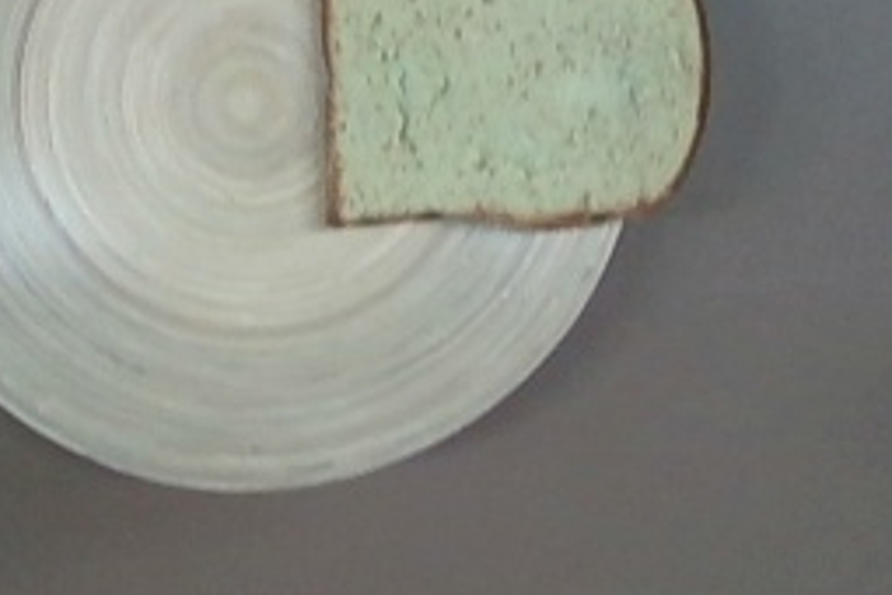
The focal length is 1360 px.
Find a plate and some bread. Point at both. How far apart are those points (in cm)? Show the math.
Plate: at (89, 64), depth: about 54.2 cm
Bread: at (515, 71), depth: about 50.0 cm
Gap across the image: about 16.5 cm
Depth gap = 54.2 - 50.0 = 4.2 cm
Distance = sqrt(gap across the image^2 + depth gap^2) = sqrt(16.5^2 + 4.2^2) = 17.0 cm
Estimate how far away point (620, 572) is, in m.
0.57
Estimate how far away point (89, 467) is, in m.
0.57
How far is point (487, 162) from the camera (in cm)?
50.9
